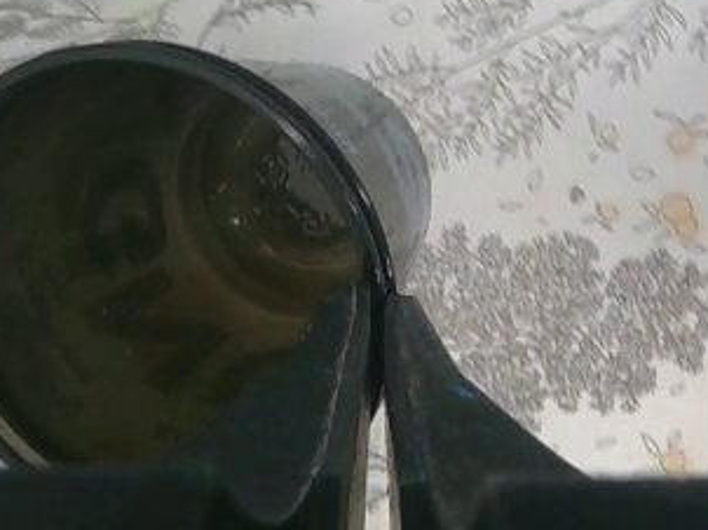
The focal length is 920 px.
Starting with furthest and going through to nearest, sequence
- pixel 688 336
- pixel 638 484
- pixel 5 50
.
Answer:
pixel 688 336 → pixel 5 50 → pixel 638 484

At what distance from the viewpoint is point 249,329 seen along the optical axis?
0.213 metres

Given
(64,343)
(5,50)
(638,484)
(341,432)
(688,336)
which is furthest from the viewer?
(688,336)

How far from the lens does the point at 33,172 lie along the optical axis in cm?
17.8

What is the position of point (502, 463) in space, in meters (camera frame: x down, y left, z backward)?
(0.017, -0.013, -0.080)

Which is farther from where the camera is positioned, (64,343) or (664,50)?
(664,50)

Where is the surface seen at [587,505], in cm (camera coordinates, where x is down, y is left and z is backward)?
(0.8, -0.8, -3.3)

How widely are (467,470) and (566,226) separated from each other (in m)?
0.255

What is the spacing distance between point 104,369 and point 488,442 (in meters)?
0.124

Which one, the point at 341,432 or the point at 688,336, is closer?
the point at 341,432

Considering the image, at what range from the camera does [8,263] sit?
0.182 meters

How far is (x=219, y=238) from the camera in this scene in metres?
0.225

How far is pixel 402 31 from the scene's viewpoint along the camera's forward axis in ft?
1.000

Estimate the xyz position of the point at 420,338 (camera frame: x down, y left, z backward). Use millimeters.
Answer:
(9, -9, -118)

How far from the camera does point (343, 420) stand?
0.092m

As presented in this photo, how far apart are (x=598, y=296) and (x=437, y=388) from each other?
0.796 feet

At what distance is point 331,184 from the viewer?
0.482 ft

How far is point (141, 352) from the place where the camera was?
198 mm

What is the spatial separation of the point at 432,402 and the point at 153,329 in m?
0.119

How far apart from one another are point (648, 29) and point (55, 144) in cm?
21.4

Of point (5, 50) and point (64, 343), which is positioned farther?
point (5, 50)

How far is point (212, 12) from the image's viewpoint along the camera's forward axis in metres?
0.300

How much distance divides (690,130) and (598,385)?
98mm
